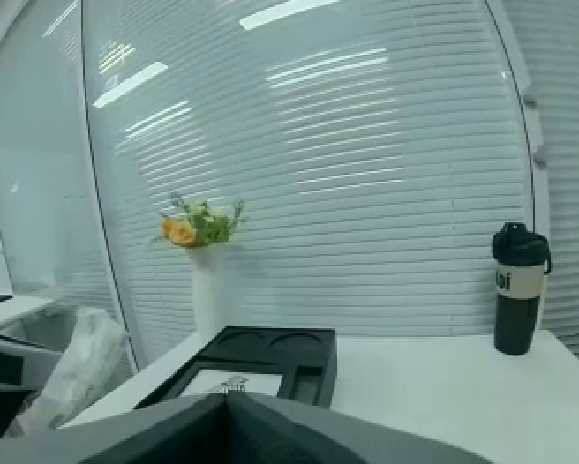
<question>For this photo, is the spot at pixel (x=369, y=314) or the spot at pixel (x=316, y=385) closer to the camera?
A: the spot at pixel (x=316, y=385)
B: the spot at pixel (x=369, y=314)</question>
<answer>A</answer>
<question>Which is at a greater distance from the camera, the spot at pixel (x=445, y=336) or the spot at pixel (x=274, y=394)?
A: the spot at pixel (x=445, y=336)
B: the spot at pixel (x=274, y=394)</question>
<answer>A</answer>
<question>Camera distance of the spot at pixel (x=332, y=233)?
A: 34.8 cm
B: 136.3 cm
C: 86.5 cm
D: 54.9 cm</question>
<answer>D</answer>
